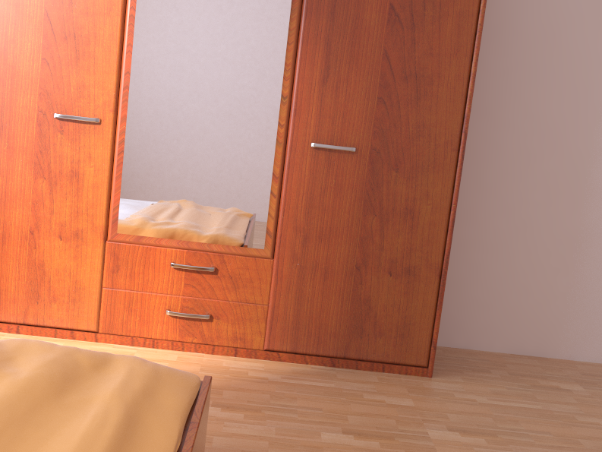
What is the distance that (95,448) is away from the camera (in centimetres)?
123

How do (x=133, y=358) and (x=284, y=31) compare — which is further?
(x=284, y=31)

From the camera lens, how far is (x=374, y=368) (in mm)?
2821

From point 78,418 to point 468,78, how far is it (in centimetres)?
198

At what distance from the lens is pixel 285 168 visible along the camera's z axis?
270cm

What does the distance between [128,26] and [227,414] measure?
151 cm

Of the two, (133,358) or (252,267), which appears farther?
(252,267)

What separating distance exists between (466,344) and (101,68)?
6.89 feet

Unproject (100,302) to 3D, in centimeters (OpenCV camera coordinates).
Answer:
(-82, 31, 275)

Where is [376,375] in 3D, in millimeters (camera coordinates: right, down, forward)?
(311, 613, 2779)

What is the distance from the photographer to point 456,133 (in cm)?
270

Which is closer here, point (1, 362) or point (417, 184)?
point (1, 362)

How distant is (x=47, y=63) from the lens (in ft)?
8.54

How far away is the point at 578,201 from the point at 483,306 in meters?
0.67

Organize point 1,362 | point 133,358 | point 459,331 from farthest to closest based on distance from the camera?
point 459,331
point 133,358
point 1,362

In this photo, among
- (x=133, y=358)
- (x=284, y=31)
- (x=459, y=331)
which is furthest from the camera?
(x=459, y=331)

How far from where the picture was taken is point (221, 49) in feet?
8.58

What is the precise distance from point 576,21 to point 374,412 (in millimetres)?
2011

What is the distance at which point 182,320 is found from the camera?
2.77 m

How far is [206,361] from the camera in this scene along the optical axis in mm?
2707

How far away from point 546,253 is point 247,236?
1492mm

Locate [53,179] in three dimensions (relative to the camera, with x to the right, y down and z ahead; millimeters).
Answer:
(-989, -185, 2668)

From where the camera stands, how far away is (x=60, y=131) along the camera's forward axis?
264cm
